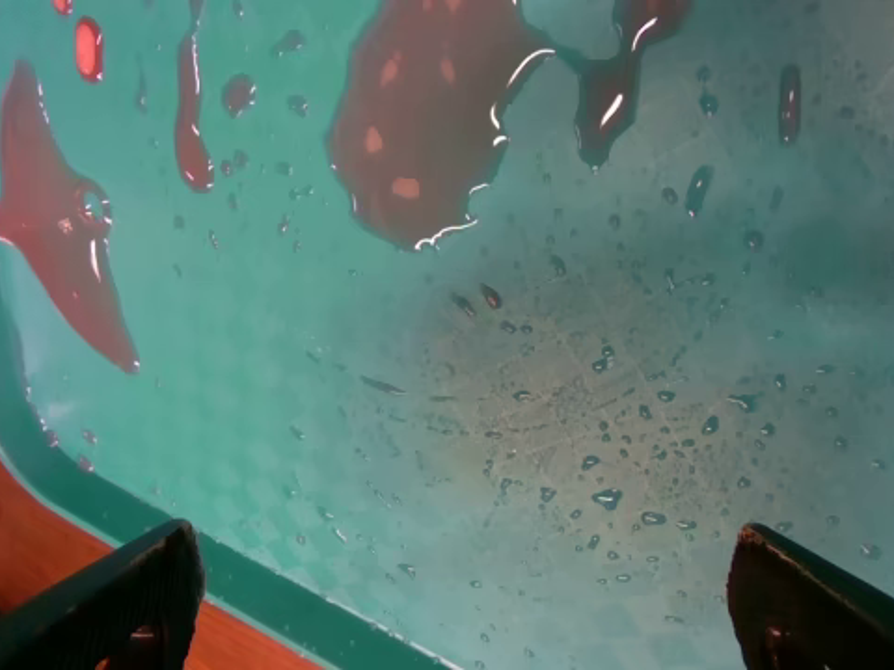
Prompt: i need the depth for the tray located at [470, 475]
No need to be exact. Write numbers in words.
Response: Seventeen centimetres

